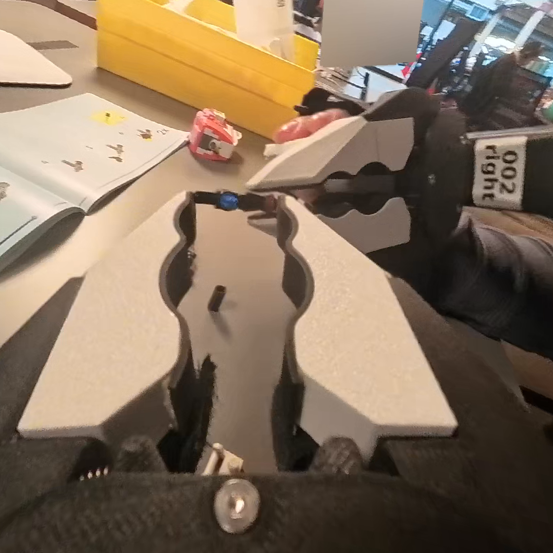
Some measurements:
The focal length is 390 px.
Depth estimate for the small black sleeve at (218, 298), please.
That's 23.3 cm.

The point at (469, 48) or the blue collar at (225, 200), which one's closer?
Closer: the blue collar at (225, 200)

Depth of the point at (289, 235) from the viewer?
The camera is 12.4 cm from the point at (289, 235).

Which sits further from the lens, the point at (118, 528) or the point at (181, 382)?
I think the point at (181, 382).

